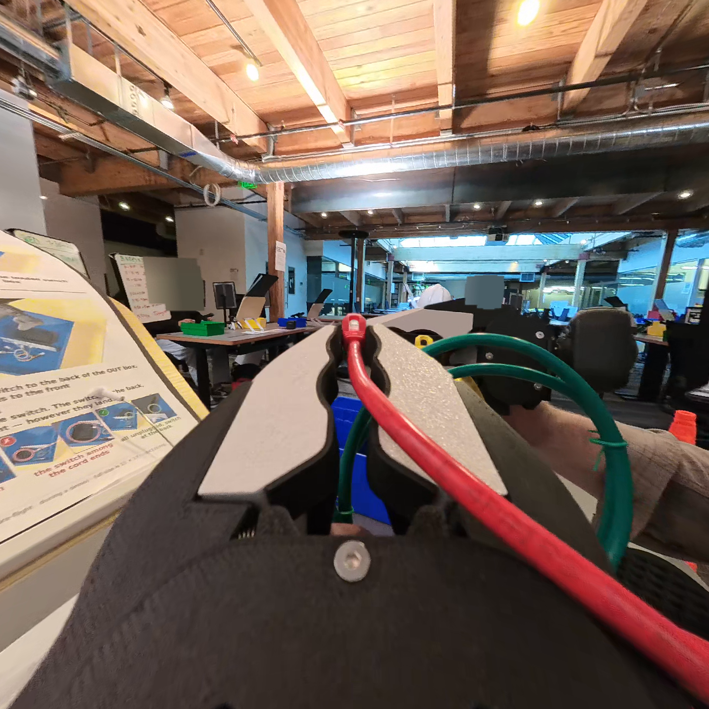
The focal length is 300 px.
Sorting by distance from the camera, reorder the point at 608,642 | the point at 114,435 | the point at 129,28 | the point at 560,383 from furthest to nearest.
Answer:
1. the point at 129,28
2. the point at 114,435
3. the point at 560,383
4. the point at 608,642

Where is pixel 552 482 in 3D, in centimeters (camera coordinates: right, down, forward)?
(4.3, 2.8, 6.5)

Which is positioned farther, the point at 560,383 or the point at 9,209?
the point at 9,209

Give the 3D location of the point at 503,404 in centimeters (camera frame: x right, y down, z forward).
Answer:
(11.7, 3.9, 23.4)

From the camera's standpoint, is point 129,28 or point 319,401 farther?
point 129,28

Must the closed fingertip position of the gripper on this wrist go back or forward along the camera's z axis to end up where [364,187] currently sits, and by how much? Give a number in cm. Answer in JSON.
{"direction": "forward", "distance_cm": 420.0}

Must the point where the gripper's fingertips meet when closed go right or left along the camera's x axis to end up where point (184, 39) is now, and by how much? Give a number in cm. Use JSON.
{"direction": "left", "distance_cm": 163.3}

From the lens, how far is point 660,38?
8.664 feet

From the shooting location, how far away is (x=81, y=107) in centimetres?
303.2

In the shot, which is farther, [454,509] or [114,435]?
[114,435]

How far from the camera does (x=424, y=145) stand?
3.459m

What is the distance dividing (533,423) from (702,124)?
14.445ft

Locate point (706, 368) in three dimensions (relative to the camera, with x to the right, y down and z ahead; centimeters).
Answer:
(60.9, 2.4, 51.4)

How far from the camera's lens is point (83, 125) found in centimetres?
339.2

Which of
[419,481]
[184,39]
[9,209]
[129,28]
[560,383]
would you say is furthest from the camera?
[9,209]

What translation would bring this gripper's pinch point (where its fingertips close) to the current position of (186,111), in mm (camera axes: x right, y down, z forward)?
(-2226, -3214, 3802)

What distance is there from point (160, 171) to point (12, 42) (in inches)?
97.49

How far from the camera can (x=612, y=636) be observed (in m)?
0.045

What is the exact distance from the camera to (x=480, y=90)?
11.044 feet

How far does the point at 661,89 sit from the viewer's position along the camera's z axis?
298.8cm

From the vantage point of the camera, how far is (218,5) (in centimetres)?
251.0

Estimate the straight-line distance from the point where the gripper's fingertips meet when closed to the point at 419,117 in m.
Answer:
4.579

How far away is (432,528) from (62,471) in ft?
0.873

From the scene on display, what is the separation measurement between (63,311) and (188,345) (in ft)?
7.711

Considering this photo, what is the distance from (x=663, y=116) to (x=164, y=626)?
4623 mm

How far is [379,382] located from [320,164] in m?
4.456

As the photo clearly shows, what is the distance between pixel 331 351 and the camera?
0.110 metres
